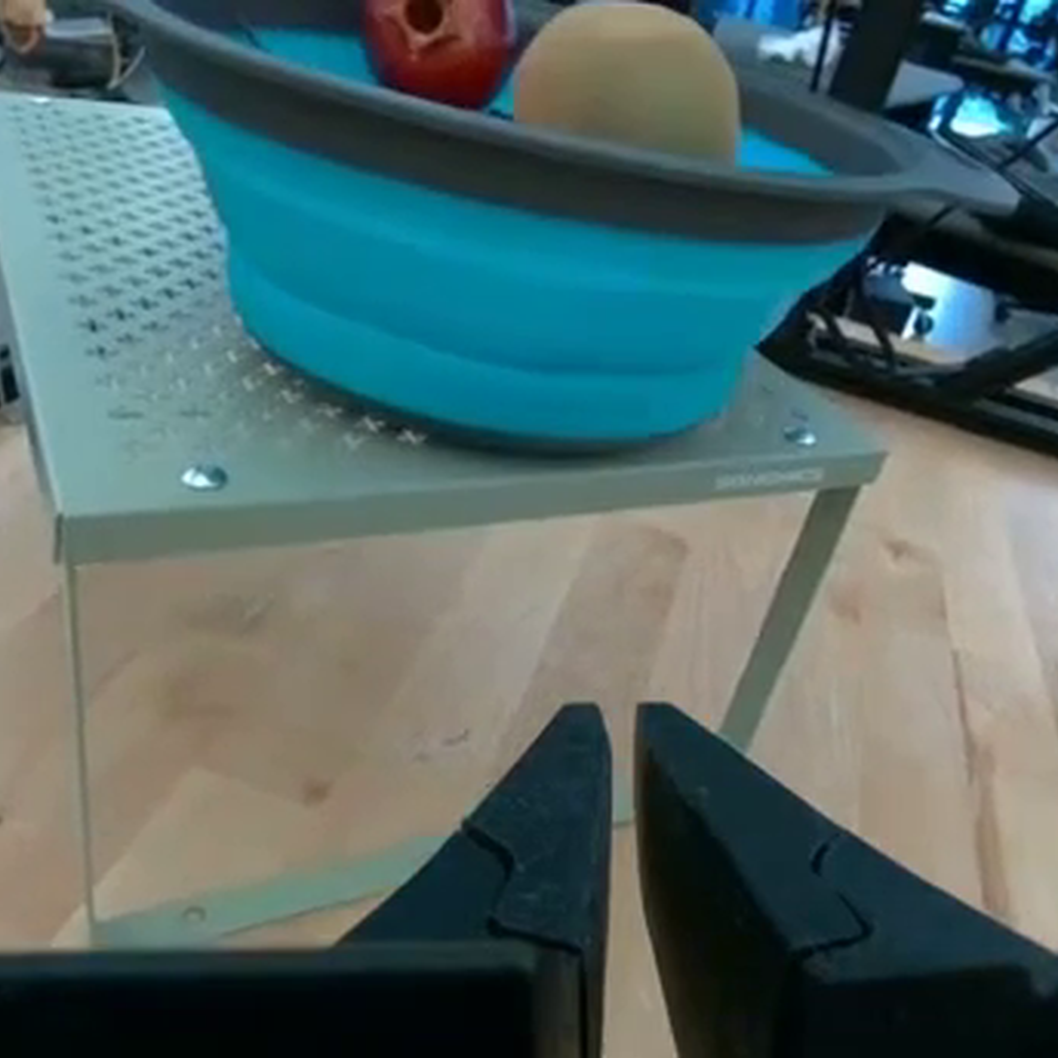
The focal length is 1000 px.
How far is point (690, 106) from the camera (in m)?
0.22
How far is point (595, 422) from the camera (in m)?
0.23
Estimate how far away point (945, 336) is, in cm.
95.6
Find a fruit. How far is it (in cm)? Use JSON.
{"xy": [625, 78], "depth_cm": 21.4}
